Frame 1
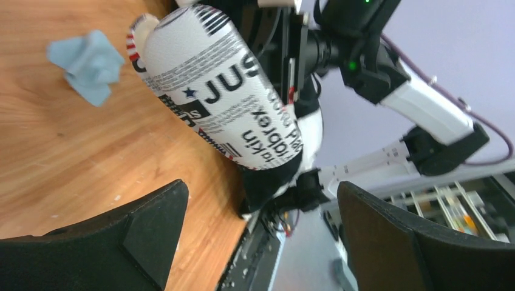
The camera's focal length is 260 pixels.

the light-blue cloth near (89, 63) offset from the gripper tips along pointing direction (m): 0.21
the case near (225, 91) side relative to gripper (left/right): left
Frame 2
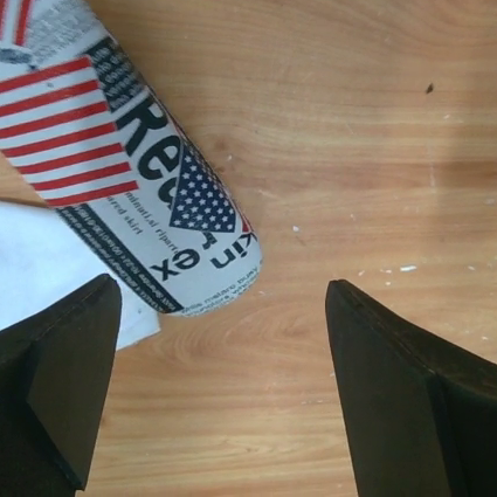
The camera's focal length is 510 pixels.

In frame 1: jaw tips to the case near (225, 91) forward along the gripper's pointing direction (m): 0.05
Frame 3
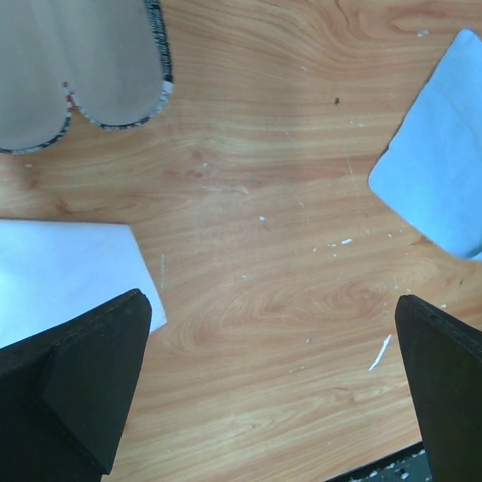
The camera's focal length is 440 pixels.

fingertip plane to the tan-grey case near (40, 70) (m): 0.11
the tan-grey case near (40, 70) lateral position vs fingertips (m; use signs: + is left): 0.11
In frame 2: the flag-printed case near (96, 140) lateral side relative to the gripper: left
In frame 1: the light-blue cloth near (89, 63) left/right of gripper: left
